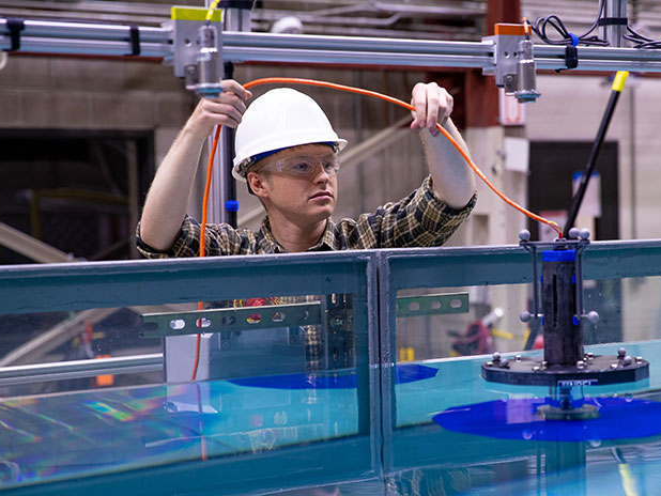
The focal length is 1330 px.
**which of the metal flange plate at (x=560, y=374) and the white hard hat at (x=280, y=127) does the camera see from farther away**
The white hard hat

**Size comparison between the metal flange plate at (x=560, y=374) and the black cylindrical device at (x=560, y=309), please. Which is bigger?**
The metal flange plate

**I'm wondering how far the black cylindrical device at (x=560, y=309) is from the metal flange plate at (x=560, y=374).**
0.5 ft

